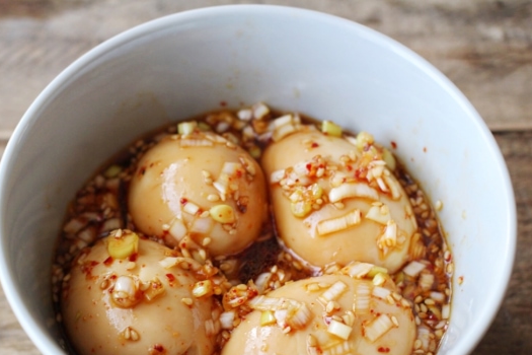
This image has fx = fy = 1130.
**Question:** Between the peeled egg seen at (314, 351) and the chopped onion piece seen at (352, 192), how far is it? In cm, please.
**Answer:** 5.2

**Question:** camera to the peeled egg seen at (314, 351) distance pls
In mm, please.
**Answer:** 289

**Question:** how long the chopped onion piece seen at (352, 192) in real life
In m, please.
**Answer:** 0.013

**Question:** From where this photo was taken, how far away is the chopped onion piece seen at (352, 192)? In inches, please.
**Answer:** 12.4

